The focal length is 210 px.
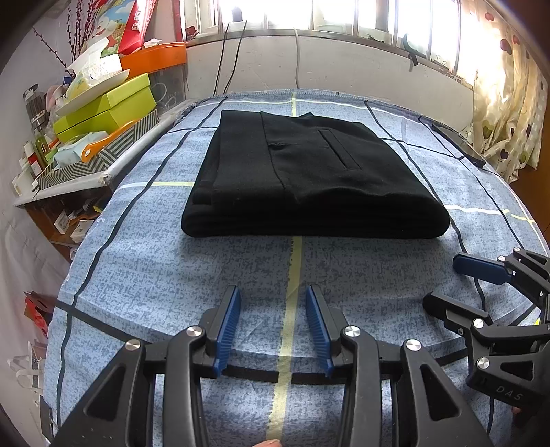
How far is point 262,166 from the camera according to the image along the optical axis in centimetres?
16.7

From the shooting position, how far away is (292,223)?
145mm

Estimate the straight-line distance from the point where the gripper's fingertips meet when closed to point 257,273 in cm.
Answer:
1.4

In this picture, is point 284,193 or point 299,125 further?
point 299,125

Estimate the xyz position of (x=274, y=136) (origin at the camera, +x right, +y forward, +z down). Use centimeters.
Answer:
(0.3, 20.5, -10.4)

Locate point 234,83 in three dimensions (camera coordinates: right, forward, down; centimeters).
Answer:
(-11.8, 54.3, -49.2)

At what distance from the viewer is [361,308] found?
0.375 ft

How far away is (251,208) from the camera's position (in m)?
0.14

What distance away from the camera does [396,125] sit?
32.7 centimetres

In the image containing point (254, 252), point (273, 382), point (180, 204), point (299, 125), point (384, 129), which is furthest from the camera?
point (384, 129)

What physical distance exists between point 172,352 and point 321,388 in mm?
75

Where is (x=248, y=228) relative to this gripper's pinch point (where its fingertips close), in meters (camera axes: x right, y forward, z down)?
(-0.016, 0.017, -0.040)

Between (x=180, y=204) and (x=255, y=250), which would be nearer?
(x=255, y=250)

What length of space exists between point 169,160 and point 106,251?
13.8cm

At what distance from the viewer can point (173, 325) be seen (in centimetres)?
10.6

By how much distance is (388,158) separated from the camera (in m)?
0.19

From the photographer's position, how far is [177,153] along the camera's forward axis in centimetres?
23.5

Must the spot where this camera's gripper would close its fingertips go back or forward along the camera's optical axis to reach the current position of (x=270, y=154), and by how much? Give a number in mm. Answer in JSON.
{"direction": "forward", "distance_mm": 52}

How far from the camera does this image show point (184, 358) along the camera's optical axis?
0.198ft

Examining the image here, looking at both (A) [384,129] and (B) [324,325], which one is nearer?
(B) [324,325]

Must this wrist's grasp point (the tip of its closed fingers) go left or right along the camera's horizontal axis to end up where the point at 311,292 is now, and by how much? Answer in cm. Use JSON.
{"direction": "right", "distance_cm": 2.1}

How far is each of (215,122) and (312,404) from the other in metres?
0.38

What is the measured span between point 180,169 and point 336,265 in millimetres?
190

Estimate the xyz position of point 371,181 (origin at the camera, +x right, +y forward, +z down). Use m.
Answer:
(0.081, 0.155, -0.045)

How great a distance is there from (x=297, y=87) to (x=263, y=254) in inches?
25.08

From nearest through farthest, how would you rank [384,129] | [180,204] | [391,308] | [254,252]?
[391,308] → [254,252] → [180,204] → [384,129]

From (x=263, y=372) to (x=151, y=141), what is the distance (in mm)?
469
